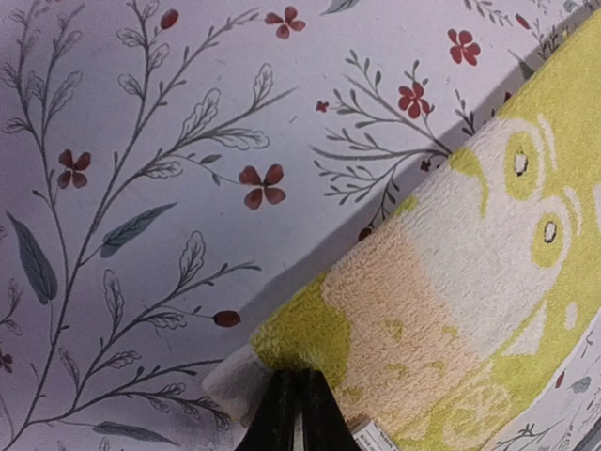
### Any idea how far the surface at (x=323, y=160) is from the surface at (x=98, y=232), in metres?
0.074 metres

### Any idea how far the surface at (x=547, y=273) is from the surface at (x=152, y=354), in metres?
0.152 metres

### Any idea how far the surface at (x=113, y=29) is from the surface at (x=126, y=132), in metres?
0.039 metres

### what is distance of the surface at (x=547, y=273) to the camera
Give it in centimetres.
10.2 centimetres

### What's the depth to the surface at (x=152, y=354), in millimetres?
91 millimetres

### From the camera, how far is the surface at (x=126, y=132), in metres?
0.086 metres

